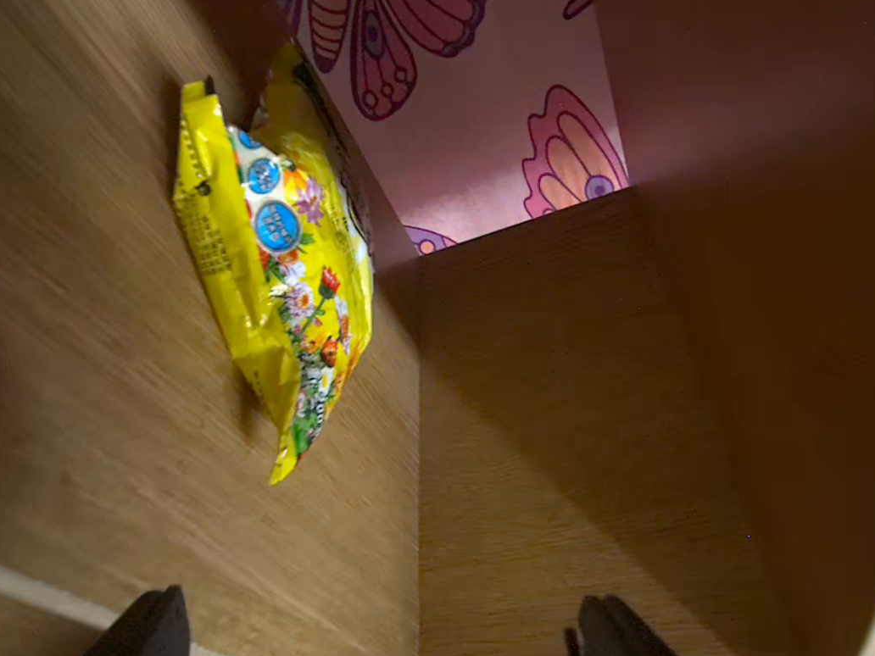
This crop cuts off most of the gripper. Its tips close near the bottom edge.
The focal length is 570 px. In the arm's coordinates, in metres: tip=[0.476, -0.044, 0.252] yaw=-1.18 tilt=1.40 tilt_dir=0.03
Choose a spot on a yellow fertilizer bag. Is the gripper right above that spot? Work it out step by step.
Yellow fertilizer bag: pixel (273, 232)
Going straight down, the gripper lands at: (388, 624)
Error right in the image ≈ -0.005 m
Error up in the image ≈ 0.101 m
Image right, in the arm's axes = (cos(yaw), sin(yaw)) = (cos(-1.18), sin(-1.18)) = (0.381, -0.925)
Image up, in the arm's axes = (-sin(yaw), cos(yaw)) = (0.925, 0.381)
Move = error right × image right + error up × image up = -0.005 × (0.381, -0.925) + 0.101 × (0.925, 0.381) = (0.092, 0.043) m
New position = tip + move = (0.476, -0.044) + (0.092, 0.043) = (0.568, -0.001) m
Length of the move = √(0.092² + 0.043²) = 0.102 m
Lined up (within 0.02 m)? 0.102 ≥ 0.02, so no
